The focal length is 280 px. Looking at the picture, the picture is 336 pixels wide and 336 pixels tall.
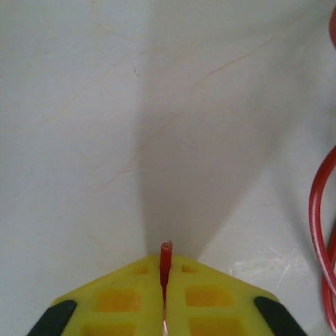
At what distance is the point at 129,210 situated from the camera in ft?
0.301

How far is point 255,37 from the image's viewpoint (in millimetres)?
89

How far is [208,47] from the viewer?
0.290ft

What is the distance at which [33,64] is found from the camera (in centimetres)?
8.6

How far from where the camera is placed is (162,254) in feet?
0.281

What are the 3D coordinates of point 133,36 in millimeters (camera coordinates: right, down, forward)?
(-11, -42, 87)

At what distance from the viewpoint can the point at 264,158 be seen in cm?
9.3

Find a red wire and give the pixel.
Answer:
[165,253]

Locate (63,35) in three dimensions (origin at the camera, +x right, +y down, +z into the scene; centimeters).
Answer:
(-3.3, -4.2, 8.6)

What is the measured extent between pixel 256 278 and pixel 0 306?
8.9 centimetres

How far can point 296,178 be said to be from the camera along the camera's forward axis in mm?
94

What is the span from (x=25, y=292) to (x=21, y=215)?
27 millimetres

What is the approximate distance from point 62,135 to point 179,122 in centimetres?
3.8

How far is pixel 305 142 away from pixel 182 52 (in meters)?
0.050

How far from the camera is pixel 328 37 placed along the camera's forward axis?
90 mm
